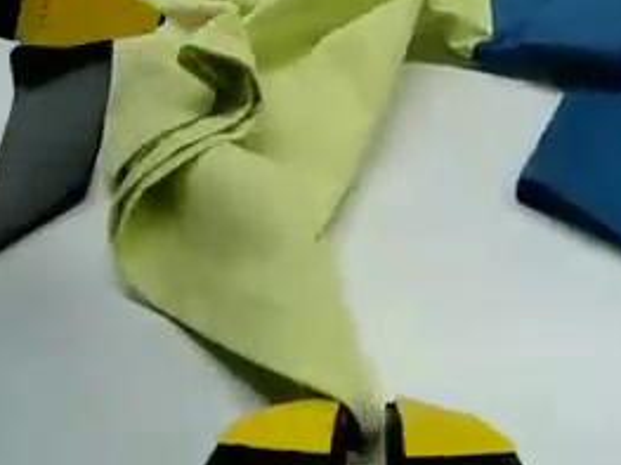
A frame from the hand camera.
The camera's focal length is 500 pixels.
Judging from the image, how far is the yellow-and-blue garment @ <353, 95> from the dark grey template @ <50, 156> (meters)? Looks like 0.185 meters.
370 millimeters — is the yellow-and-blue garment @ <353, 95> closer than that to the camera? yes
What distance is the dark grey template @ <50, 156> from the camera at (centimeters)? Somewhere near 26.4 centimeters.
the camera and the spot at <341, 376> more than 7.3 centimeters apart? yes
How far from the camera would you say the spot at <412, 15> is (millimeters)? I'd say 208 millimeters.
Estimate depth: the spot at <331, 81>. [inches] That's 8.1 inches.
